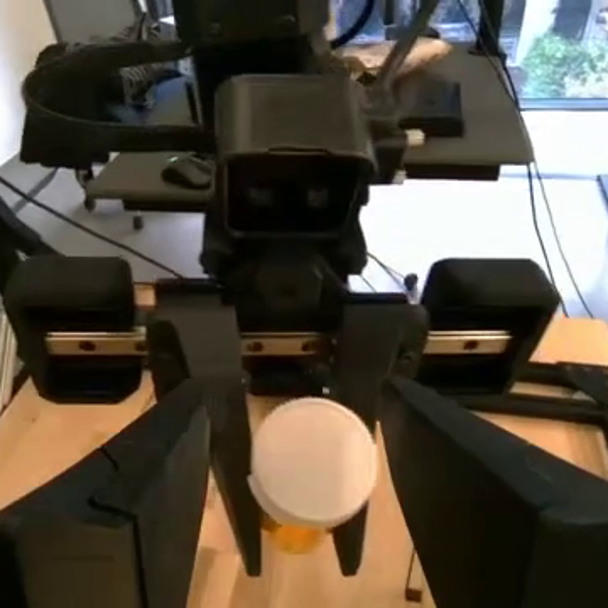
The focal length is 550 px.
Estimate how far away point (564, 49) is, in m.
3.109
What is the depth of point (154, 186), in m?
1.026
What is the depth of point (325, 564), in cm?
52.7
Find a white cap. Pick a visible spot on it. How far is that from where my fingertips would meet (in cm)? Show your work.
Where the fingertips would meet: at (305, 397), depth ≈ 10.9 cm
White cap: at (314, 448), depth ≈ 11.2 cm
Ahead = object depth - fingertip depth = 11.2 - 10.9 = 0.3 cm
Right of the fingertips ≈ 0.2 cm
Down from the fingertips ≈ 1.1 cm
Total distance = √(ahead² + right² + down²) = √(0.3² + 0.2² + 1.1²) = 1.2 cm
